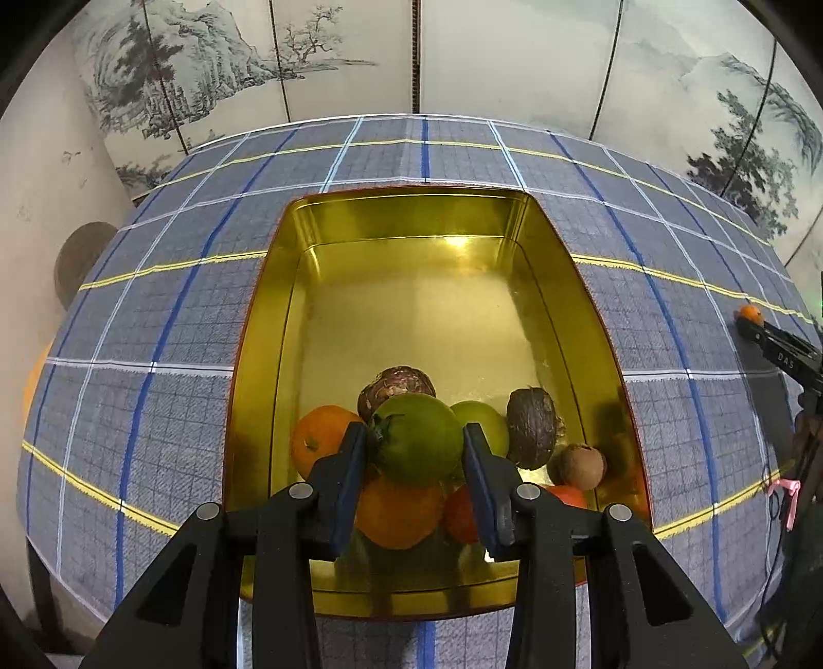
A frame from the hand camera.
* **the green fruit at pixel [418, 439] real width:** 3.0 centimetres
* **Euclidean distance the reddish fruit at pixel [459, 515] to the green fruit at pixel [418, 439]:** 4.6 centimetres
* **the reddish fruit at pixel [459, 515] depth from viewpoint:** 11.7 centimetres
